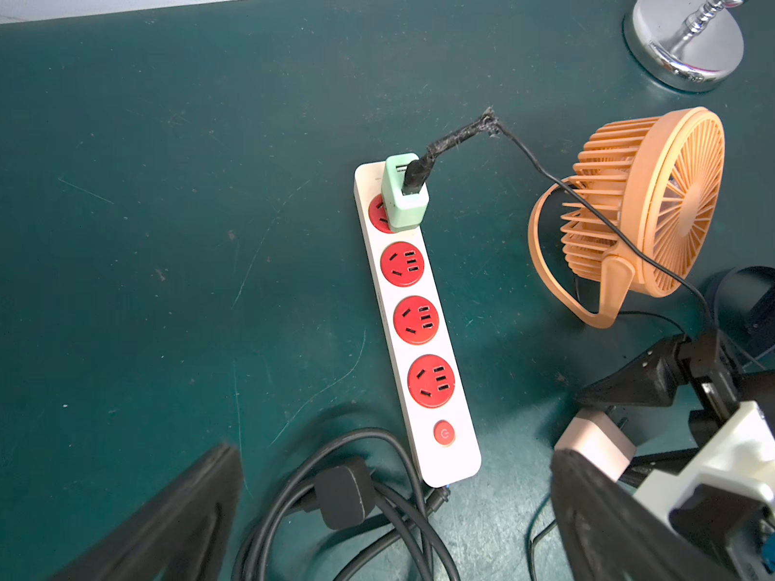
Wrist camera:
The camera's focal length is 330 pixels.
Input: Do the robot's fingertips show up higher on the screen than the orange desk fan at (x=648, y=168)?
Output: No.
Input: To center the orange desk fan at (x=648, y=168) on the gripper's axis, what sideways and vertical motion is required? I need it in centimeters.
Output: The sideways and vertical offset from the gripper's axis to the orange desk fan at (x=648, y=168) is 16.3 cm to the right and 5.5 cm up.
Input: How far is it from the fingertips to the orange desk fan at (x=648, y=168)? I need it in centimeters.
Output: 23.2 cm, roughly.
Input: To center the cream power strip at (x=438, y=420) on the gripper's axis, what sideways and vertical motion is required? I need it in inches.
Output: The in-plane displacement from the gripper axis to the cream power strip at (x=438, y=420) amounts to 1.2 in to the right and 4.0 in down.
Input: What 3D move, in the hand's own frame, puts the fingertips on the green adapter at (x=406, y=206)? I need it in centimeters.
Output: The hand-frame displacement from the fingertips to the green adapter at (x=406, y=206) is 0.7 cm to the right, 2.8 cm up and 16.6 cm forward.
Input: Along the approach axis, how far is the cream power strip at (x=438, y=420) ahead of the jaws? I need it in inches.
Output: Around 4.2 in to go.
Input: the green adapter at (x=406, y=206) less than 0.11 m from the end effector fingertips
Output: No
